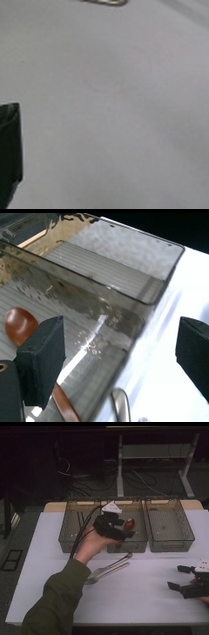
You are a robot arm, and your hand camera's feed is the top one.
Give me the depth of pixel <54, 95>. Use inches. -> 8 inches
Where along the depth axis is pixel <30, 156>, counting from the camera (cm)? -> 17 centimeters
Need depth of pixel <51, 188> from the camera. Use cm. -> 16 centimeters
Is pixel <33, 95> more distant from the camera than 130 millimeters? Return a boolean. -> true
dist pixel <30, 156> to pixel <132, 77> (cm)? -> 7 centimeters
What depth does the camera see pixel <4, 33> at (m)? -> 0.25 meters
